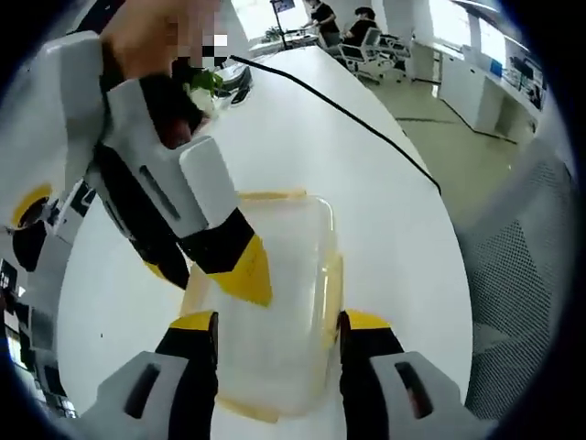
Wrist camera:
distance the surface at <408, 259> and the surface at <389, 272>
27 millimeters.
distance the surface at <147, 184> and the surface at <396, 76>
3268 millimeters.
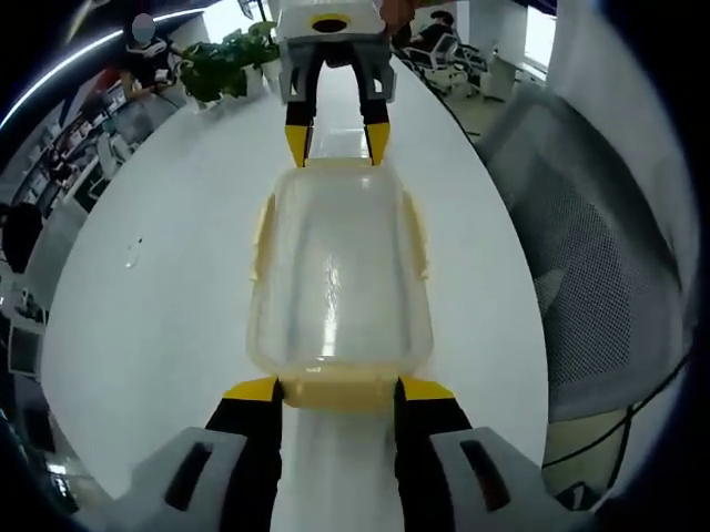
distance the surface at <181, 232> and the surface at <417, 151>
395 millimeters.
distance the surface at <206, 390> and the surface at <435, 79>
3368 millimeters.
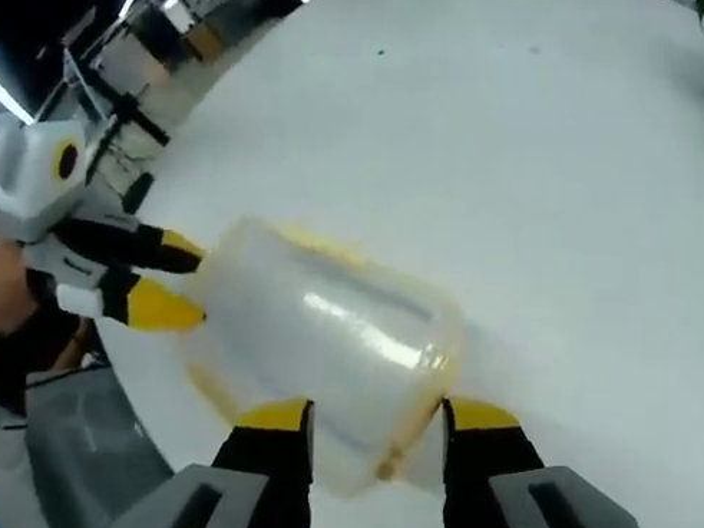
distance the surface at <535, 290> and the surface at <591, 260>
49 millimeters.
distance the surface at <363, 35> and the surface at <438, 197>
387 millimeters.
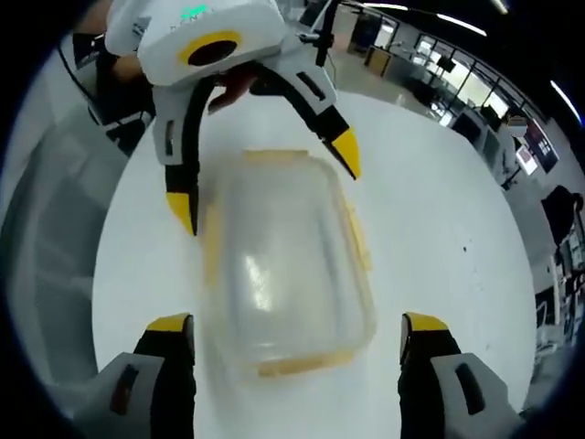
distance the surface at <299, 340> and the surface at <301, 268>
77 millimeters.
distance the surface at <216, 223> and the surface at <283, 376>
181 millimeters.
